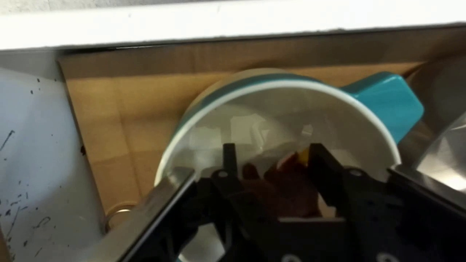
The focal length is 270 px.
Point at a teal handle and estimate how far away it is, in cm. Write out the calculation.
Position in the image: (387, 103)
Edges: (366, 78), (414, 125)
Apparent size = sqrt((414 - 366)^2 + (125 - 78)^2) = 67 px
Real size ≈ 4.0 cm
Depth = focal length * real size / apparent size = 270 * 4.0 / 67 = 16.1 cm
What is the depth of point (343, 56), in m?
0.17
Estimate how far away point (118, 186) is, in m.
0.20
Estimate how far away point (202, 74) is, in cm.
17.3
